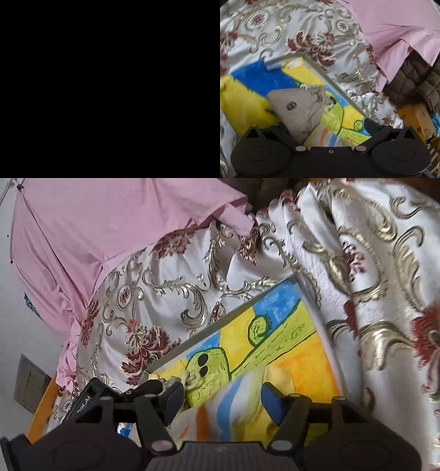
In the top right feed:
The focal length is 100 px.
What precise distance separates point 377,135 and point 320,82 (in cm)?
22.9

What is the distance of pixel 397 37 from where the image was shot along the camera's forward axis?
1.707 ft

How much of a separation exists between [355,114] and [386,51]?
15.44 inches

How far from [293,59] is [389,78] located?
45.4cm

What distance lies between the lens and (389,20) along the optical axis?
20.74 inches

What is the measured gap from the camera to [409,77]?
0.462m

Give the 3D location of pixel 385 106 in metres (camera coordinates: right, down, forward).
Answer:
(0.242, 0.055, 0.416)

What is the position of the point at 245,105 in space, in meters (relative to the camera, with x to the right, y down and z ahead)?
(-0.135, 0.017, 0.120)

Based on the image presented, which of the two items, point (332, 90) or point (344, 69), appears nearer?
point (332, 90)

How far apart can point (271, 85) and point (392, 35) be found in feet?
2.591

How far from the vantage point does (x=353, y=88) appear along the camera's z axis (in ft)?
1.164

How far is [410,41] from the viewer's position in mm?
377

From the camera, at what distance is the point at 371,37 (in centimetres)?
61.2

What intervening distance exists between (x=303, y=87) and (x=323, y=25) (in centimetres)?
21.2

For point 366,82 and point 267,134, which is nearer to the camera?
point 267,134

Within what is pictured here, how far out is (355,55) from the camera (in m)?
0.328

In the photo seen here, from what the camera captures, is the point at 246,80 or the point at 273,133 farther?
the point at 246,80

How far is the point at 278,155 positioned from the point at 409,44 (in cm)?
64.1

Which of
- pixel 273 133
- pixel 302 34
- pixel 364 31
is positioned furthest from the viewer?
pixel 364 31

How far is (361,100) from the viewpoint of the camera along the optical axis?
33.7 cm

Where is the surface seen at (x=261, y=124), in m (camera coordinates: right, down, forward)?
(-0.110, 0.047, 0.129)

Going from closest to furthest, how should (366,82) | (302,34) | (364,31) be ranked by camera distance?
(302,34) → (366,82) → (364,31)

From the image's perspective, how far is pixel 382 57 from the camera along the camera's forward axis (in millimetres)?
459
